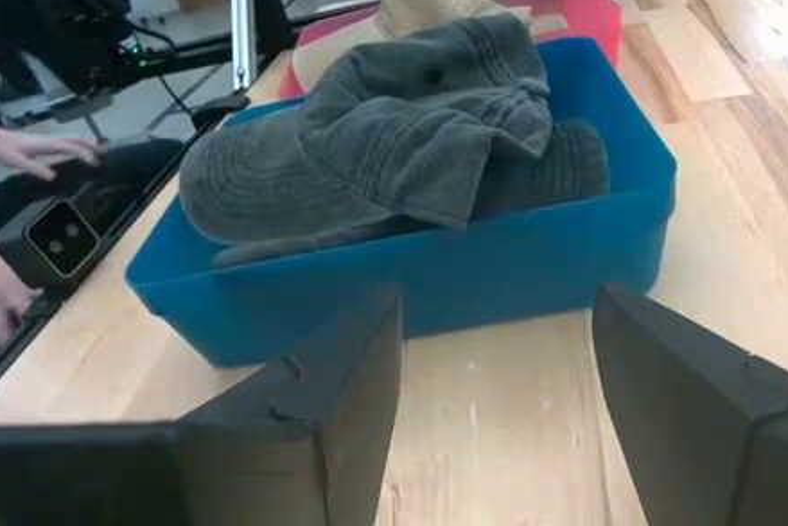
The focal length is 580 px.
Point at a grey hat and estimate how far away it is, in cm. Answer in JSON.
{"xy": [397, 122], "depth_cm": 25.4}
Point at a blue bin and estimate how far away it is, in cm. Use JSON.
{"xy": [472, 264], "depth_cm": 24.8}
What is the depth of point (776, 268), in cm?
27.1
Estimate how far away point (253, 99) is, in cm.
62.0
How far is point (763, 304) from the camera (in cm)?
25.6
